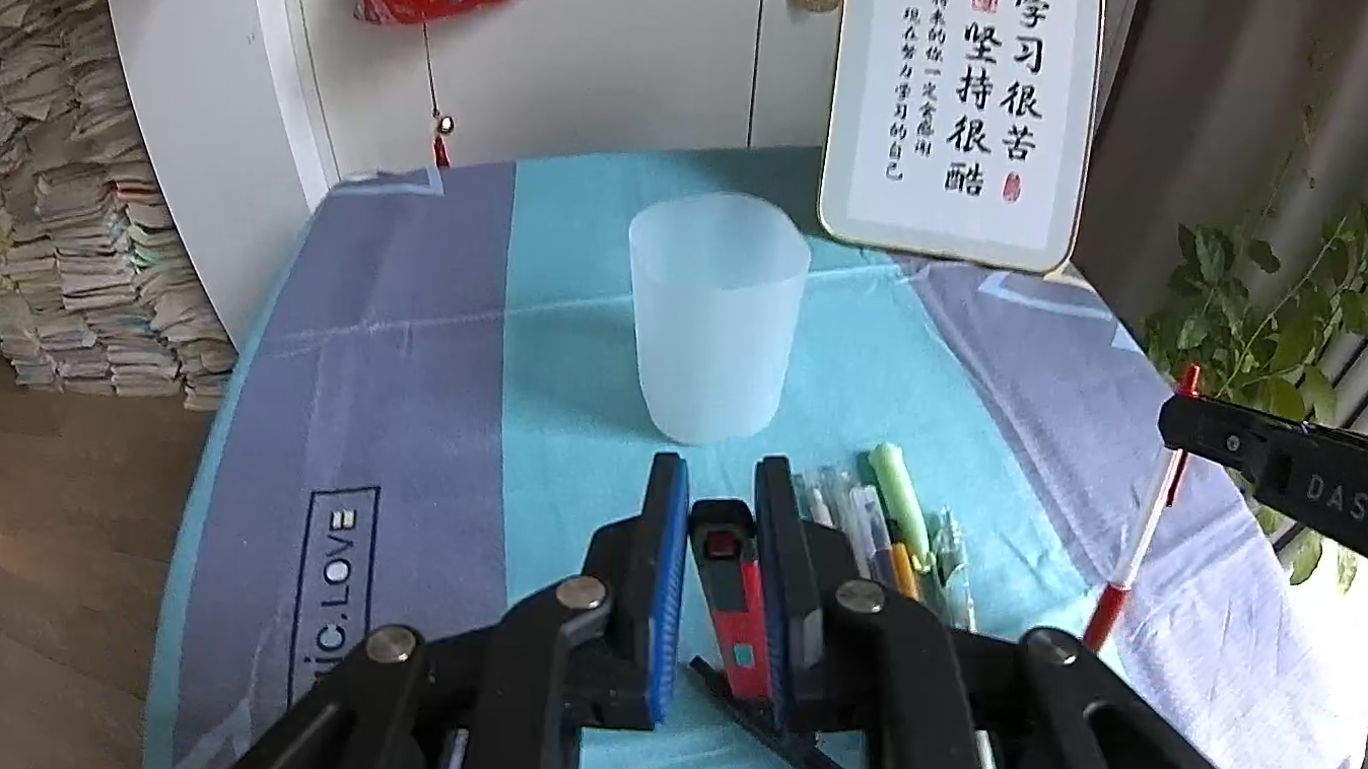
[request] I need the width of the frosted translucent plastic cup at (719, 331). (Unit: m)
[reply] roughly 0.068 metres
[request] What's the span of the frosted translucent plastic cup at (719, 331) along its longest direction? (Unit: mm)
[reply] roughly 114 millimetres
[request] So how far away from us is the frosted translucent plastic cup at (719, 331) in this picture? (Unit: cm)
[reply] roughly 24.0 centimetres
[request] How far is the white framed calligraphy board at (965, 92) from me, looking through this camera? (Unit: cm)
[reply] roughly 37.9 centimetres
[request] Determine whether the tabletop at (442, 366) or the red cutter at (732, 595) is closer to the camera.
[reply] the red cutter
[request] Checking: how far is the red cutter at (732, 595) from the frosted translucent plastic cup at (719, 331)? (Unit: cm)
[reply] roughly 12.6 centimetres
